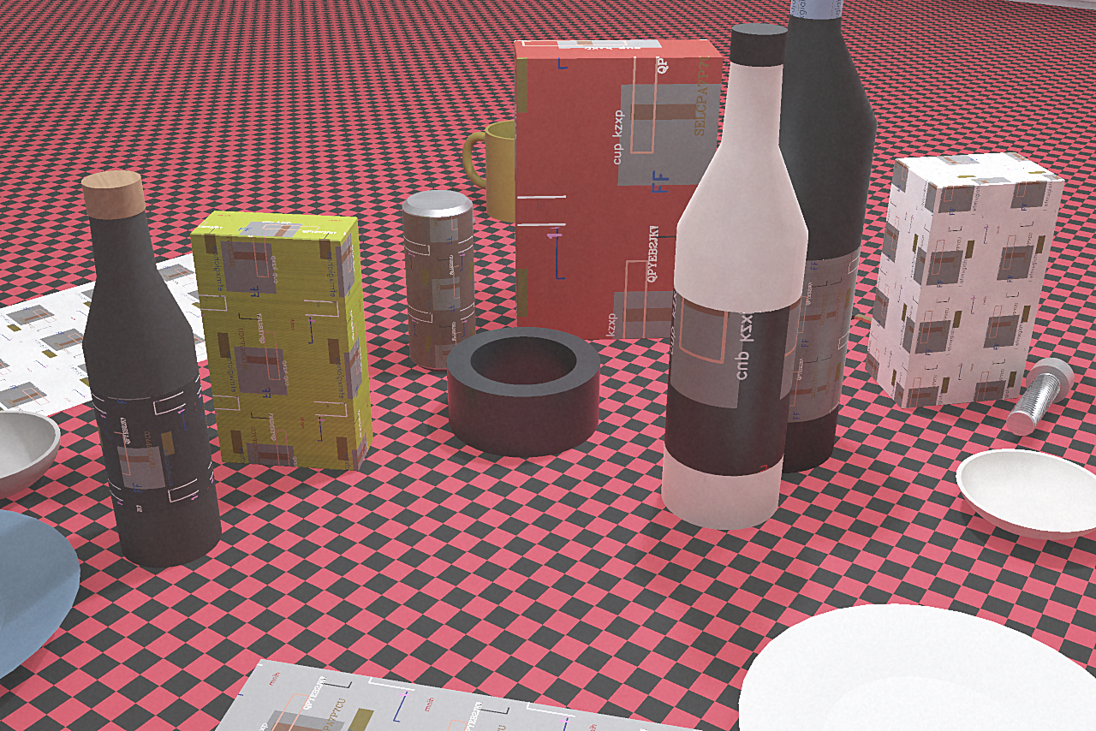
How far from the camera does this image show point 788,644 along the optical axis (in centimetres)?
62.3

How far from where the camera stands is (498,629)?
0.659m

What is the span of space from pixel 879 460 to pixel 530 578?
27.4 cm

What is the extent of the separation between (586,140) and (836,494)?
0.327 m

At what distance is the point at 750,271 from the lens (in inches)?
26.16

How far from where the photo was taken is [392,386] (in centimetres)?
91.1

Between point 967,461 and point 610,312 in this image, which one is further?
point 610,312

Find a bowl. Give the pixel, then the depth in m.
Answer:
[1030, 493], 0.777 m

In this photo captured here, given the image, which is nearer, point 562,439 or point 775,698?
point 775,698

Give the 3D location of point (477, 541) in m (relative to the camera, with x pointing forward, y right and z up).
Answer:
(0.732, -0.044, -0.109)

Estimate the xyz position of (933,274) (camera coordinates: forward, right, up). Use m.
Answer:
(0.835, 0.271, 0.064)

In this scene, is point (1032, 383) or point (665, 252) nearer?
point (1032, 383)

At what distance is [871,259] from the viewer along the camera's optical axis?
1145 mm

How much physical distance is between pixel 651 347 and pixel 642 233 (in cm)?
9.5

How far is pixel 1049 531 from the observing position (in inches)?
27.96

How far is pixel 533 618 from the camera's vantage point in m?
0.668

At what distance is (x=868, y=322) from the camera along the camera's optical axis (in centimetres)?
101.6

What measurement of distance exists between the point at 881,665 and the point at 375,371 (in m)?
0.463
